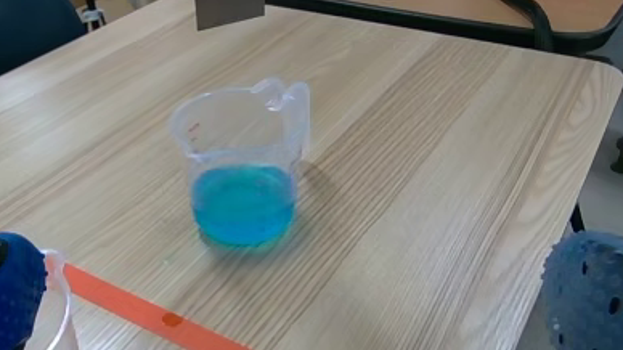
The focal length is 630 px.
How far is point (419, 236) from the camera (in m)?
0.45
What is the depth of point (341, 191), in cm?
49.7
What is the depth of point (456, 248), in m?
0.44
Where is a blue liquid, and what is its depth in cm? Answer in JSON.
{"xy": [244, 204], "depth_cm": 42.9}
